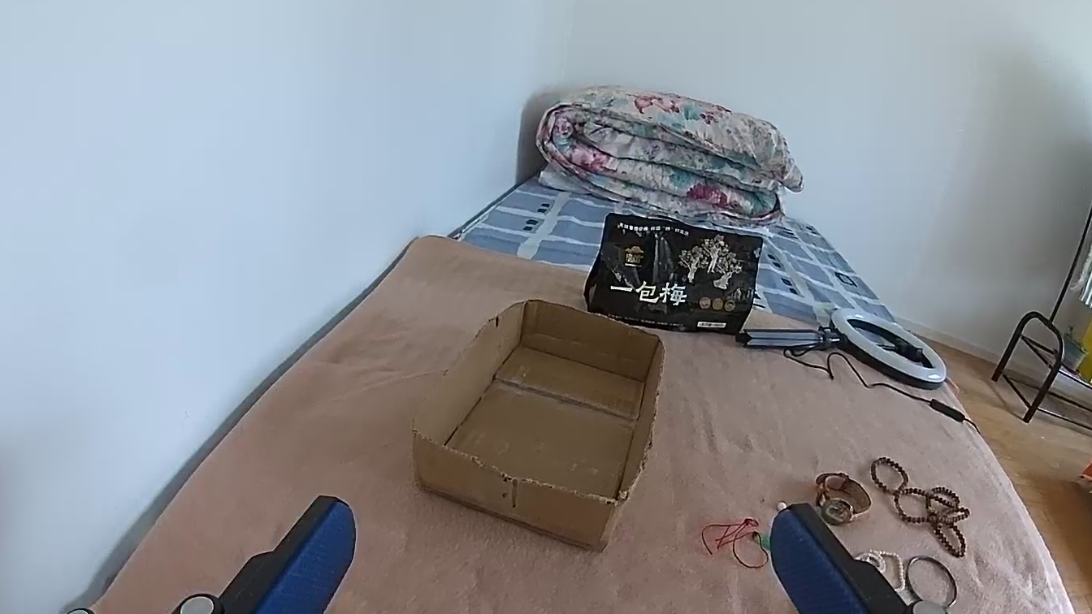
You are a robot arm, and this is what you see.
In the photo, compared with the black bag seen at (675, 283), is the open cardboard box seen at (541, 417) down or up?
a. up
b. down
b

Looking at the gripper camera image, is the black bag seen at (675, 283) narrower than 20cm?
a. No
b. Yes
b

